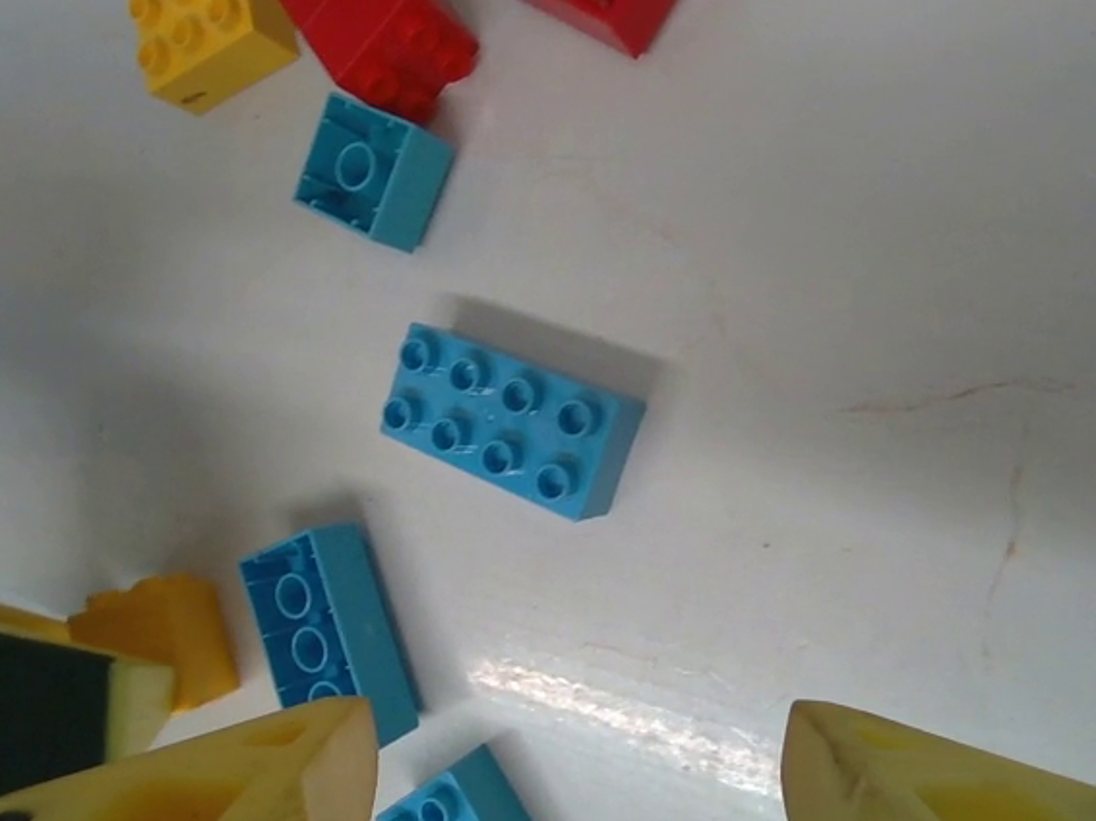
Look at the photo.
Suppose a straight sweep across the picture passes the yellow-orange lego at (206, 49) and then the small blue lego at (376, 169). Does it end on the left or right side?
right
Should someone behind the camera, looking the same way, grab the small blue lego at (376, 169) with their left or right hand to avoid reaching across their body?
left
